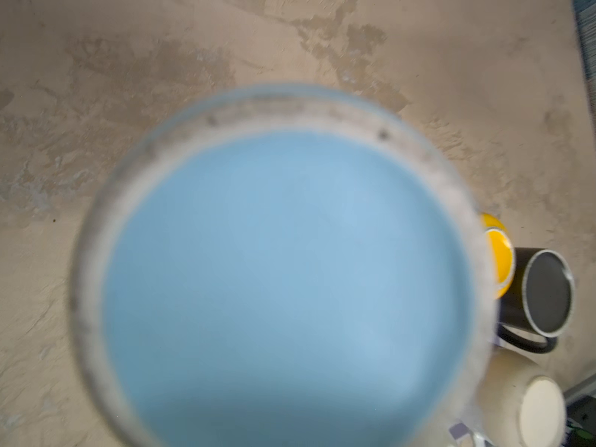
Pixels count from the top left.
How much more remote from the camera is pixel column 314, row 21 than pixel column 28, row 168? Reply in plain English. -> The difference in camera distance, pixel column 314, row 21 minus pixel column 28, row 168, is 9.6 centimetres.
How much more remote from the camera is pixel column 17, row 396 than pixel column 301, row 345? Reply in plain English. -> The difference in camera distance, pixel column 17, row 396 minus pixel column 301, row 345, is 9.0 centimetres.
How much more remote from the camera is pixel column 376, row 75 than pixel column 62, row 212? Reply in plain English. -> The difference in camera distance, pixel column 376, row 75 minus pixel column 62, row 212, is 11.6 centimetres.
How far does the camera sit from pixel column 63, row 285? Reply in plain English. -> Measured from the camera, pixel column 63, row 285 is 20.2 centimetres away.
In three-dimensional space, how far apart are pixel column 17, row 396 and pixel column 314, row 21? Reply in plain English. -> The estimated distance from pixel column 314, row 21 to pixel column 17, row 396 is 43.4 centimetres.
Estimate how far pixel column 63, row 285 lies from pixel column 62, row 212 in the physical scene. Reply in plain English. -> The distance separating pixel column 62, row 212 and pixel column 63, row 285 is roughly 5.6 centimetres.
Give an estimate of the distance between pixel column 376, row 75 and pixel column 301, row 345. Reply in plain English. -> Measured point to point, pixel column 376, row 75 and pixel column 301, row 345 are 32.9 centimetres apart.
